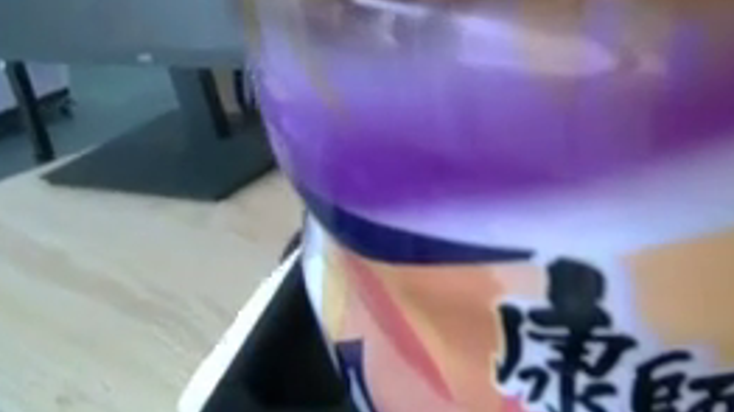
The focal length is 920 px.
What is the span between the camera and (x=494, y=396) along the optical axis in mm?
69

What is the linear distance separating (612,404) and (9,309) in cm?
78.8

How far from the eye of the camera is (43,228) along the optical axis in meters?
0.955

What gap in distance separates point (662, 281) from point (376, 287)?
2.3 cm

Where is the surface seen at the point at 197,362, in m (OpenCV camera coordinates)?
(-0.107, 0.102, 0.648)

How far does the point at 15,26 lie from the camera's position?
1074 mm

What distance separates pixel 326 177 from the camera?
0.069m

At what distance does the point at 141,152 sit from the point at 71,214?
131mm

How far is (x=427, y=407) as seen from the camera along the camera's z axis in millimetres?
74

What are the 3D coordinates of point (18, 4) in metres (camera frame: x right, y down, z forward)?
(-0.354, -0.211, 1.057)

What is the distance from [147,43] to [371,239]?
3.127 feet

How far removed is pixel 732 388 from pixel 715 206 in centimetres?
1.5

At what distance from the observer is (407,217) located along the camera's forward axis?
0.214 ft

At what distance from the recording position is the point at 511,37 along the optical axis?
0.054 meters

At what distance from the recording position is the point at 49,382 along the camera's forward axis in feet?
2.202

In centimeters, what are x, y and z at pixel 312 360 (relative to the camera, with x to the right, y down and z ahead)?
(-0.5, 1.5, 9.5)

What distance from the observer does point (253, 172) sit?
93.5 cm
